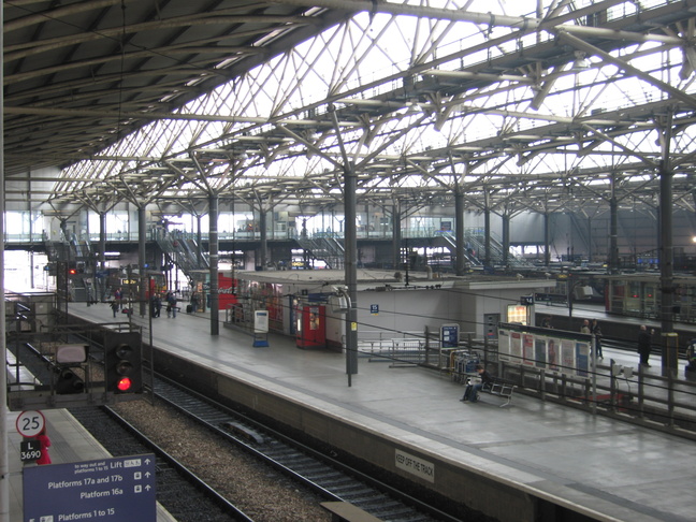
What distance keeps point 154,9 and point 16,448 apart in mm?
9025

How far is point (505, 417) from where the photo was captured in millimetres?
15227

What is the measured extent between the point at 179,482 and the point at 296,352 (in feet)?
39.6

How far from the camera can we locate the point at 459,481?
442 inches

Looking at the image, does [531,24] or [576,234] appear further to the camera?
[576,234]

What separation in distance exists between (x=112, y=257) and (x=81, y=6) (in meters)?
55.5

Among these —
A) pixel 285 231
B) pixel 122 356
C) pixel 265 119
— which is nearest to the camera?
pixel 122 356

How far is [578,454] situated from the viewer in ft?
40.3

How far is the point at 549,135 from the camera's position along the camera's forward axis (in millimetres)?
26703

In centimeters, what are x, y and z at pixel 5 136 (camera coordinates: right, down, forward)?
(-1223, -443, 2528)

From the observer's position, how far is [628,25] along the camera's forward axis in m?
12.7

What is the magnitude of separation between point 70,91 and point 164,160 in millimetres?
9548

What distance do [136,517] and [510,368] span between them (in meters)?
13.1

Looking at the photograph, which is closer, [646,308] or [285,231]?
[646,308]

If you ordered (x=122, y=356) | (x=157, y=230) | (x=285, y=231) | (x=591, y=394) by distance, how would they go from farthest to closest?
(x=285, y=231) > (x=157, y=230) > (x=591, y=394) > (x=122, y=356)

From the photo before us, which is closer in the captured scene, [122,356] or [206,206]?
[122,356]

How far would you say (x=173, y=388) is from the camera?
22.8 meters

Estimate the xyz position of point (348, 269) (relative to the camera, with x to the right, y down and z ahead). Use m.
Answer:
(0.02, 0.23, 20.36)

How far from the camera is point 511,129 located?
88.1 ft

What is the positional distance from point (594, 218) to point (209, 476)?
2566 inches

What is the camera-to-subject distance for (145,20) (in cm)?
1322

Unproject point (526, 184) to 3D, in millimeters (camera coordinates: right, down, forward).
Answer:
(11426, -4907, 45188)

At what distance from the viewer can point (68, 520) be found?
650cm
